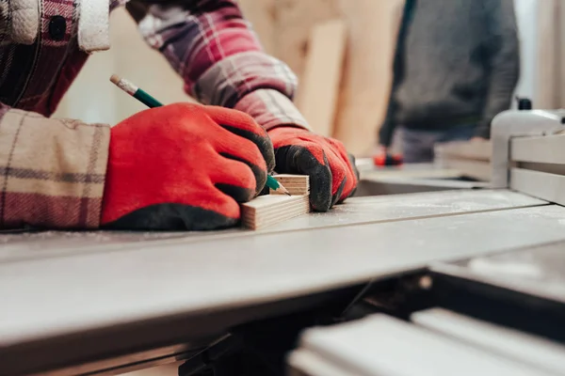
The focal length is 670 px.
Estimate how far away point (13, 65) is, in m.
0.591
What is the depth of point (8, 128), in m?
0.470
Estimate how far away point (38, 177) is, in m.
0.465
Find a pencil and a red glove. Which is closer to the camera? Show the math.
Pencil: at (155, 102), depth ≈ 55.4 cm
Red glove: at (185, 167), depth ≈ 46.6 cm
Depths: 46.6 < 55.4
Closer: red glove
